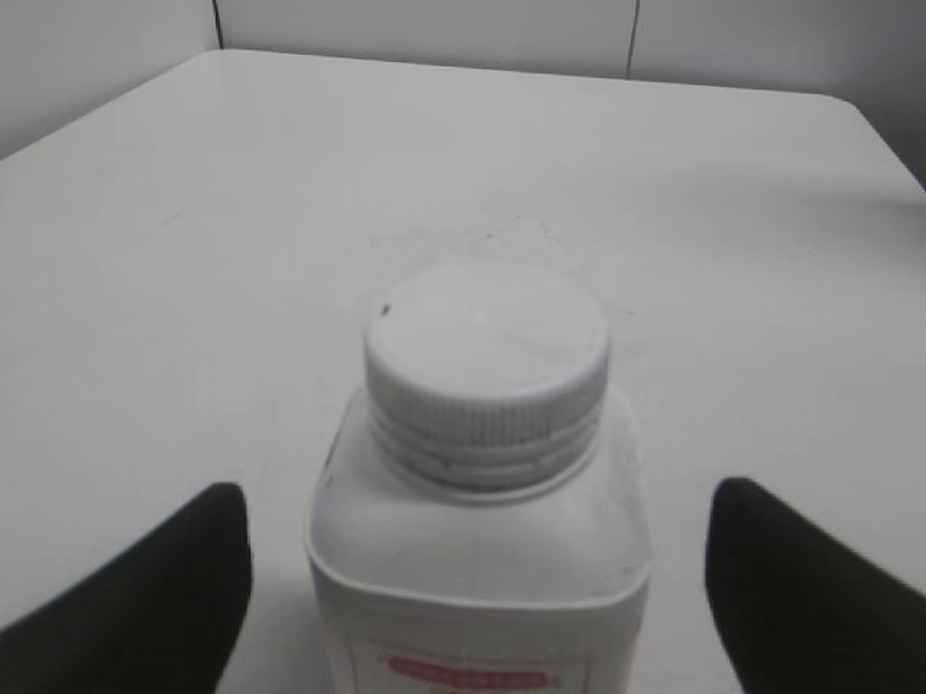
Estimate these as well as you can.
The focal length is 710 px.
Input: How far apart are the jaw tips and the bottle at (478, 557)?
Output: It's 0.5 in.
